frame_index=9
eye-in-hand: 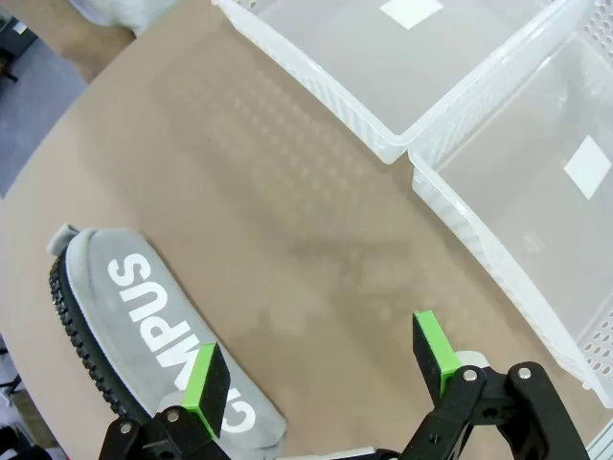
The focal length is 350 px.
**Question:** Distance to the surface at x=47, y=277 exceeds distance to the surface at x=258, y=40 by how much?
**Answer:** About 5.3 centimetres

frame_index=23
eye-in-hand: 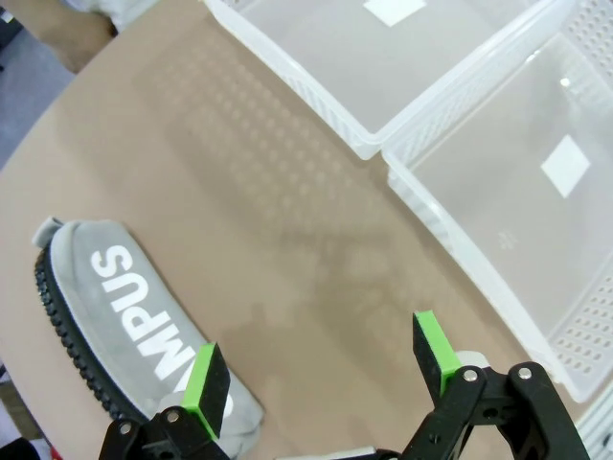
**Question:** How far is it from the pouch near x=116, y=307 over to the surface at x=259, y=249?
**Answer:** About 11.2 centimetres

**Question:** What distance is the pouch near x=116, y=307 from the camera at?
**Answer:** About 21.1 centimetres

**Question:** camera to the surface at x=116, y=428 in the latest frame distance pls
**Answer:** About 8.4 centimetres

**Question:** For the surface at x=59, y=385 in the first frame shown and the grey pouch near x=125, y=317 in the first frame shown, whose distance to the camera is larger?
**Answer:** The surface at x=59, y=385 in the first frame shown

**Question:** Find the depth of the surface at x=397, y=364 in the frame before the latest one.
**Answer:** About 23.1 centimetres

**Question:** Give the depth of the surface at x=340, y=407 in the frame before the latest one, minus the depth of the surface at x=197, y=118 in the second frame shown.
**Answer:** -3.7 centimetres

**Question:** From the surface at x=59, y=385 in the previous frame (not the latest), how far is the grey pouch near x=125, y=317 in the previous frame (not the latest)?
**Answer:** About 18.1 centimetres

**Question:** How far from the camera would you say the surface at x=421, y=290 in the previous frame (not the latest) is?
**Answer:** About 23.4 centimetres

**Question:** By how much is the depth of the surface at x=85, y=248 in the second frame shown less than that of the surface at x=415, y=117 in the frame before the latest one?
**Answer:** 3.6 centimetres

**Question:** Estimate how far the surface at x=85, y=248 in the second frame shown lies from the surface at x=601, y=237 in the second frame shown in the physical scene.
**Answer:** About 41.6 centimetres

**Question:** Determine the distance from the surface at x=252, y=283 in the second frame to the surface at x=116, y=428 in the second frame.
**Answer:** About 17.4 centimetres

